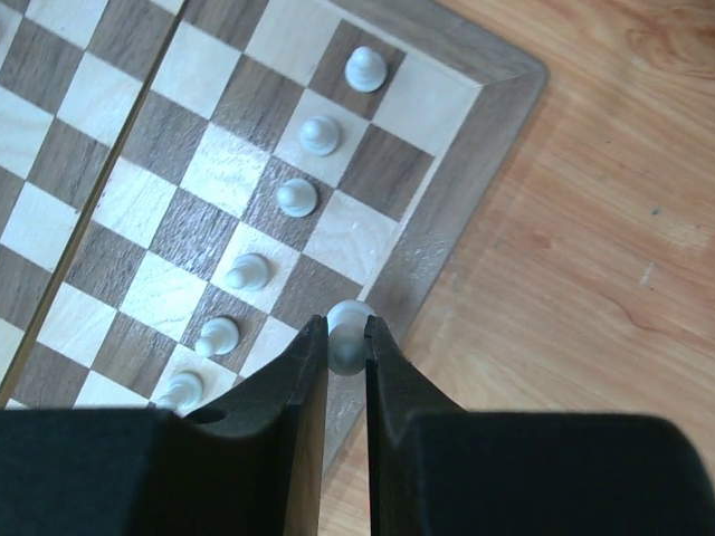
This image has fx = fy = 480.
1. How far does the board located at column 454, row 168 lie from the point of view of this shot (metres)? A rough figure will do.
about 0.19 m
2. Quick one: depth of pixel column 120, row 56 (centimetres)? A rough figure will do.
about 20 cm
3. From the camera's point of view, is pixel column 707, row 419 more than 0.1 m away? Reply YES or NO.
YES
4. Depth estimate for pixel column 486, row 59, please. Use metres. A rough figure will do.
about 0.19 m
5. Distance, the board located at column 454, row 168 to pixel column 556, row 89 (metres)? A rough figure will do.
about 0.07 m
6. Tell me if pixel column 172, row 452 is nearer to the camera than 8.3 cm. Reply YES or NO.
YES
